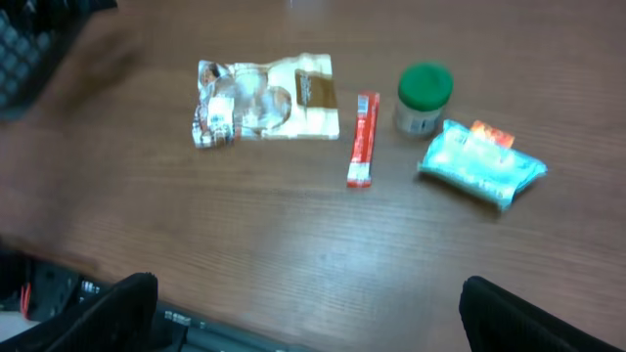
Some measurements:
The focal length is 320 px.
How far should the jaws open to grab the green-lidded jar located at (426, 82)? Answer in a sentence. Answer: For the green-lidded jar located at (426, 82), the width is 0.057 metres.
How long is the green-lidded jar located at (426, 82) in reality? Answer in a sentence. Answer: Lengthwise, the green-lidded jar located at (426, 82) comes in at around 0.098 metres.
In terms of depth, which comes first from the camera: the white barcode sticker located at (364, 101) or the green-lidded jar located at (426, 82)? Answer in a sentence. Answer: In the comparison between the white barcode sticker located at (364, 101) and the green-lidded jar located at (426, 82), the closer to the camera is the green-lidded jar.
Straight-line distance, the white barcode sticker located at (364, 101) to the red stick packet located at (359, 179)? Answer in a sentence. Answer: The white barcode sticker located at (364, 101) and the red stick packet located at (359, 179) sit about 0.131 metres from each other.
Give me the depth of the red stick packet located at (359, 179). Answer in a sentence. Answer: From where the picture was taken, the red stick packet located at (359, 179) is about 0.442 metres away.
